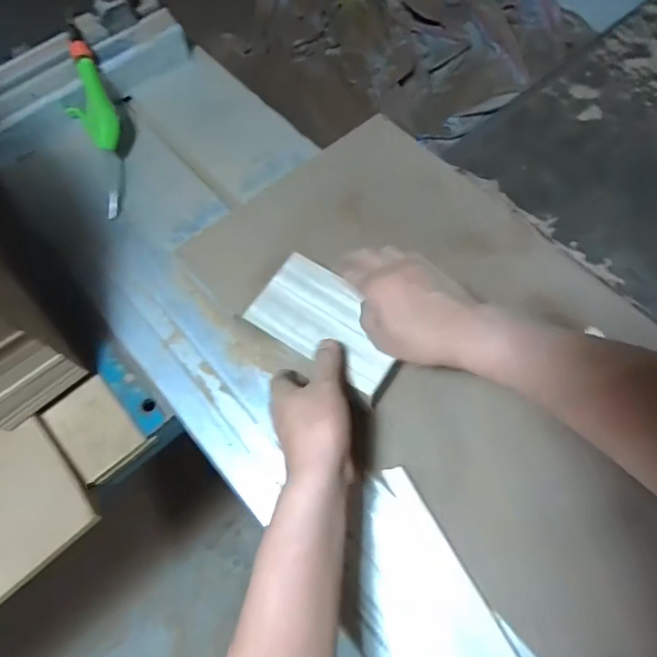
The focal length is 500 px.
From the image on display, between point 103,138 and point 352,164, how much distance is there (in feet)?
1.098

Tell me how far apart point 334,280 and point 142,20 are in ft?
1.739

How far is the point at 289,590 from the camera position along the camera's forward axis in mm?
328

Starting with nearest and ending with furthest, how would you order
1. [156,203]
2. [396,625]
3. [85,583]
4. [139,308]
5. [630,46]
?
[396,625]
[139,308]
[156,203]
[630,46]
[85,583]

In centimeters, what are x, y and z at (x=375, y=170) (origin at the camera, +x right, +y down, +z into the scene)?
(6.5, -21.9, 69.0)

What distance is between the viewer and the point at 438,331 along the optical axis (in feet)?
1.312

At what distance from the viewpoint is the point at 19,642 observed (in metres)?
1.140

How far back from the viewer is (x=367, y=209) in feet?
2.242

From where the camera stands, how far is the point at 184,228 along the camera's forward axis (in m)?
0.671

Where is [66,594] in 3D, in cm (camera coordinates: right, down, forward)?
(-61.0, 62.1, 116.6)

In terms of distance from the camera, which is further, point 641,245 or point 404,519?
point 641,245

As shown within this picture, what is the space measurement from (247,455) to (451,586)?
0.791 feet

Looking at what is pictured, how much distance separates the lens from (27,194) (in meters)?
0.700

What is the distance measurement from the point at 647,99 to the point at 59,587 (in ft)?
4.939

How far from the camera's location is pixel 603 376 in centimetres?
31.1

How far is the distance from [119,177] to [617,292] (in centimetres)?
66.8

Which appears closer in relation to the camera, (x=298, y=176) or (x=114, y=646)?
(x=298, y=176)

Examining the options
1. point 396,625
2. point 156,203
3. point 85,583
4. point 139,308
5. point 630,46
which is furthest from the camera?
point 85,583

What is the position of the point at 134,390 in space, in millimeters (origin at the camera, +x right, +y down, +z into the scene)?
(-222, 71, 571)

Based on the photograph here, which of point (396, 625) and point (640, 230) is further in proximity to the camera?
point (640, 230)

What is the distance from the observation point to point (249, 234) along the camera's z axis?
67.3cm

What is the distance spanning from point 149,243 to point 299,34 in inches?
71.27

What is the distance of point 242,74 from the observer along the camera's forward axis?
76.59 inches
